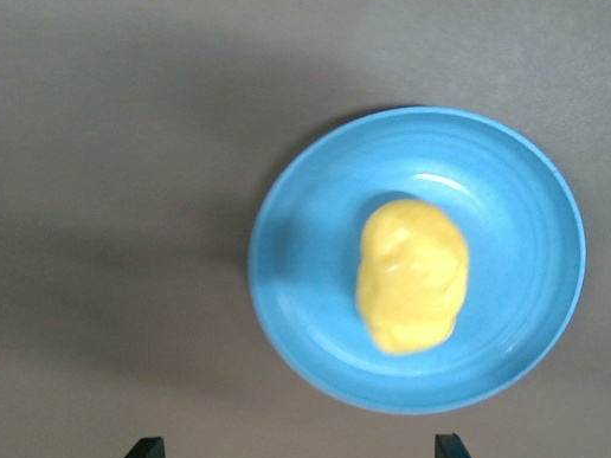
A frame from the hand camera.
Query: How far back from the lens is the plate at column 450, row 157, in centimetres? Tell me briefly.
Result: 26.6 cm.
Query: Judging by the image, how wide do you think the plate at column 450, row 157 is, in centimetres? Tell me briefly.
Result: I'd estimate 20.2 cm.
